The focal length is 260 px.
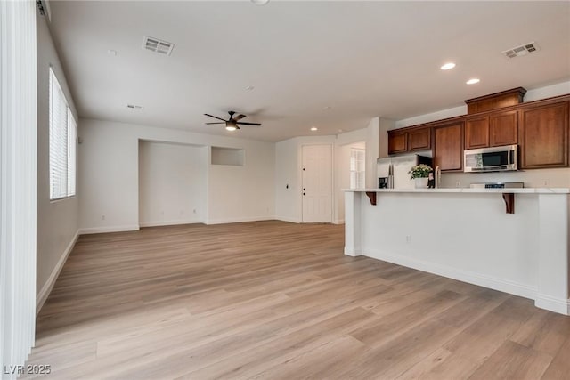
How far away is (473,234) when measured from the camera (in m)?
3.13

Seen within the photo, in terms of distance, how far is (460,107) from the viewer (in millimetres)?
5387

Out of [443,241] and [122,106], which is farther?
[122,106]

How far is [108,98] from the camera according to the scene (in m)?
4.96

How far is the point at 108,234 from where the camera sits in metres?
6.32

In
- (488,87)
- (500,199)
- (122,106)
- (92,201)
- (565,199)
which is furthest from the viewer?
(92,201)

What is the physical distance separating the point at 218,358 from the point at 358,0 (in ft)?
10.1

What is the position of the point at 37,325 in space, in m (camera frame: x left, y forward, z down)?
(2.02, 2.16, 1.11)

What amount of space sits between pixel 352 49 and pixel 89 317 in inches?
153

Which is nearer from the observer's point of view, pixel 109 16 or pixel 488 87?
pixel 109 16

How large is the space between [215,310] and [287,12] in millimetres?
2882

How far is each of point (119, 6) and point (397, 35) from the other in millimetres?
2780

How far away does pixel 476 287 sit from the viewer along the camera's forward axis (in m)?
3.00

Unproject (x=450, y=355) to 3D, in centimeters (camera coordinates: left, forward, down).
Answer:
(-112, 179, 112)

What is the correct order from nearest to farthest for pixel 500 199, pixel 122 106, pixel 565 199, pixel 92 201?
pixel 565 199
pixel 500 199
pixel 122 106
pixel 92 201

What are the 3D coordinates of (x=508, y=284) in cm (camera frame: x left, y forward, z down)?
(-242, 285, 102)

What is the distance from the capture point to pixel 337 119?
21.1 ft

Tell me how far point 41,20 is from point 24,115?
55.2 inches

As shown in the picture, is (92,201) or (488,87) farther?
(92,201)

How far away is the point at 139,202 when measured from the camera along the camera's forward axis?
750 centimetres

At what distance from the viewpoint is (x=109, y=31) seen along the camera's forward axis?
2801mm

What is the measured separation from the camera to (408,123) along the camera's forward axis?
6340mm

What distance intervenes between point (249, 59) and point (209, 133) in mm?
4888
